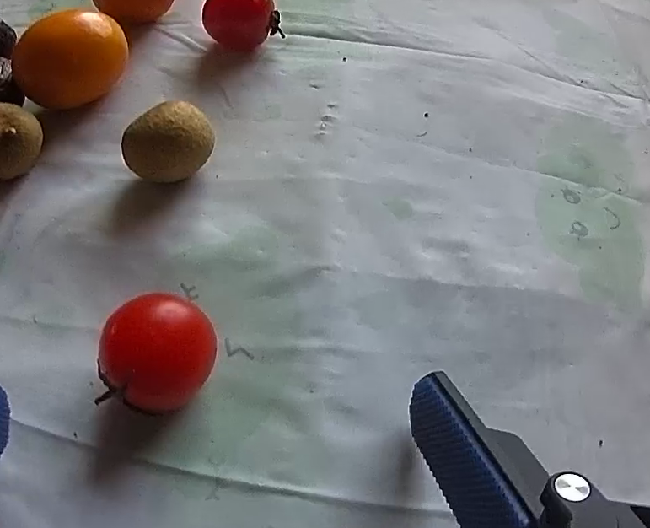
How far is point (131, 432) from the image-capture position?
0.374 ft

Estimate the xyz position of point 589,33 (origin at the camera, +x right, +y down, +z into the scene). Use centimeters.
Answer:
(15.2, -11.9, 23.8)

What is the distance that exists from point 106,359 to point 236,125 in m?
0.097

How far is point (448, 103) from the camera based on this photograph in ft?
0.617

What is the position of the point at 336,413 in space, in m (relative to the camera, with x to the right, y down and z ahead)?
(0.004, 0.036, 0.123)

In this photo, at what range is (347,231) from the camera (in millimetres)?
151

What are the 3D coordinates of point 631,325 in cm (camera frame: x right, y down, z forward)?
(9.9, 2.0, 14.3)

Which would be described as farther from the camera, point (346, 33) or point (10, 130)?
point (346, 33)

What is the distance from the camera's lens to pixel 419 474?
0.117 meters

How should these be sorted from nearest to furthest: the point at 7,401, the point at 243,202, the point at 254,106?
1. the point at 7,401
2. the point at 243,202
3. the point at 254,106

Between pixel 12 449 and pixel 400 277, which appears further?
pixel 400 277

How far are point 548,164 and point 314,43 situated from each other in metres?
0.106

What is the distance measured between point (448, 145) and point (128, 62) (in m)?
0.129

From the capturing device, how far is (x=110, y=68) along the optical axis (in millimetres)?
166

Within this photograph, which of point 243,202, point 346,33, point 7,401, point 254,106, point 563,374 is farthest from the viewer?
point 346,33

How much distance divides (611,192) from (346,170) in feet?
0.337

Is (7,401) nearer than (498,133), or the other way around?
(7,401)

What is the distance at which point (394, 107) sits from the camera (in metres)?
0.183

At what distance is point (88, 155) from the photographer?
15.9 centimetres

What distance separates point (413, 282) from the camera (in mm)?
144

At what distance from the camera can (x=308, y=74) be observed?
19.0 cm

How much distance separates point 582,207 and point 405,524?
120mm

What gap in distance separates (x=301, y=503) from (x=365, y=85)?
0.146m
